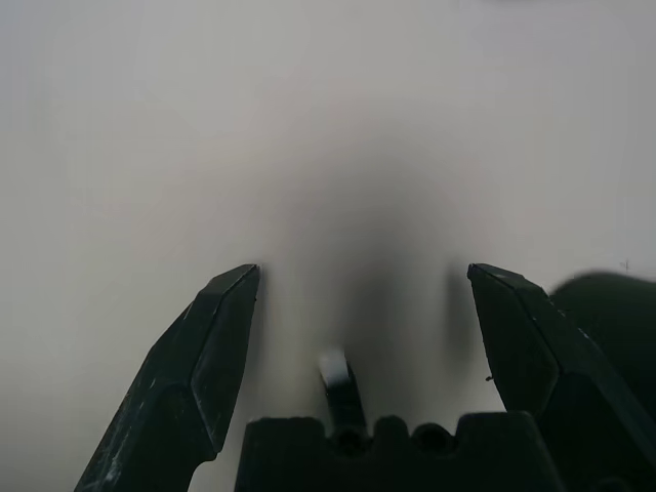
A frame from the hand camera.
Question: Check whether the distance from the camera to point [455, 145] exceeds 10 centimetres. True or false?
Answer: True

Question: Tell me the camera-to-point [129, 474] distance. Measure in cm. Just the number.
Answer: 6.2

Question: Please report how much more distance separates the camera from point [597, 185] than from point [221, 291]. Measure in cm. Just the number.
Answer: 5.4

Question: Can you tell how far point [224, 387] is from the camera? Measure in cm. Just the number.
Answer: 9.4

